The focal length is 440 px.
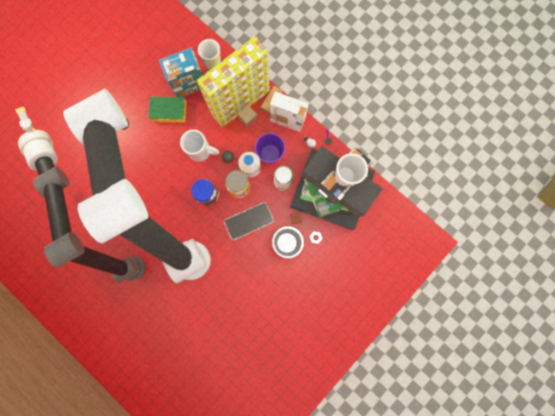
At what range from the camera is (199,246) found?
4.402 ft

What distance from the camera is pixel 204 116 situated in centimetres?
141.7

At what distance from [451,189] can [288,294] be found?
133.6 centimetres

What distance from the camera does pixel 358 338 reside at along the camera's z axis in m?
1.356

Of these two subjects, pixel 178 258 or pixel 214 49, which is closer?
pixel 178 258

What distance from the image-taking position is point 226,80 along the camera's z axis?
3.708 feet

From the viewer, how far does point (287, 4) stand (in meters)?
2.409

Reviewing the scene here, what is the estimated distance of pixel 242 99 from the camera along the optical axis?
4.309ft

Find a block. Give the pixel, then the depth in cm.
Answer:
[247,116], 137.4 cm

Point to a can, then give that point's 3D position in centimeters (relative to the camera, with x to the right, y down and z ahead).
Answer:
(283, 178), at (1.5, -8.5, 126.5)

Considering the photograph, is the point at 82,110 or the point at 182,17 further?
the point at 182,17

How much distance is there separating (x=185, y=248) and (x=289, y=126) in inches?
20.28

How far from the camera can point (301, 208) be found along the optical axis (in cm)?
133.2

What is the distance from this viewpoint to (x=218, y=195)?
1381mm

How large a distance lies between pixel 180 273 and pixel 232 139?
460 millimetres

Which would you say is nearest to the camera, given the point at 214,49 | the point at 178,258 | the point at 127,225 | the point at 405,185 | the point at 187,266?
the point at 127,225

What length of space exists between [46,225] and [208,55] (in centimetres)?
74.5

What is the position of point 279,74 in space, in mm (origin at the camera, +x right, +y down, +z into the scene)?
(11, -721, 2369)

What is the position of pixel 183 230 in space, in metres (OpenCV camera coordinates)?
(-0.294, 0.069, 1.381)

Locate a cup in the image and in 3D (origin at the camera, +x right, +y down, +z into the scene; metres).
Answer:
(288, 242), at (0.032, 0.105, 1.377)

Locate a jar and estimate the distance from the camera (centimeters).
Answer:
(204, 192), 128.4 centimeters
